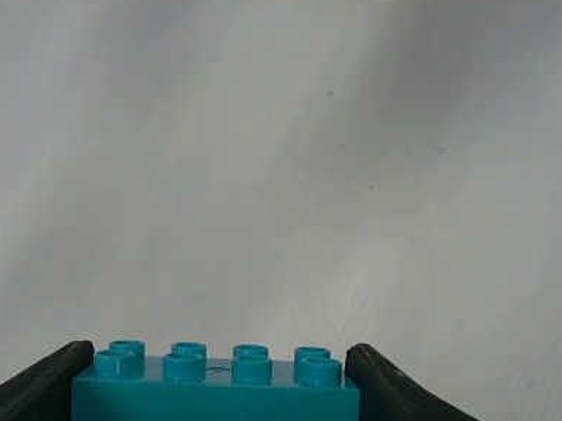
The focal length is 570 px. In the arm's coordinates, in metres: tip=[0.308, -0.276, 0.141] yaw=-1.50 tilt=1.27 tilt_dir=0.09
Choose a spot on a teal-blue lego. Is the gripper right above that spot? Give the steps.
Teal-blue lego: at (251, 411)
Going straight down, the gripper lands at: (213, 357)
Offset right in the image ≈ 0.012 m
Offset up in the image ≈ -0.018 m
Image right, in the arm's axes = (cos(yaw), sin(yaw)) = (cos(-1.50), sin(-1.50)) = (0.071, -0.997)
Image up, in the arm's axes = (-sin(yaw), cos(yaw)) = (0.997, 0.071)
Move = offset right · image right + offset up · image up = 0.012 · (0.071, -0.997) + (-0.018) · (0.997, 0.071) = (-0.017, -0.013) m
New position = tip + move = (0.308, -0.276) + (-0.017, -0.013) = (0.291, -0.289) m
Length of the move = √((-0.017)² + (-0.013)²) = 0.021 m
Lined up (within 0.02 m)? 0.021 ≥ 0.02, so no
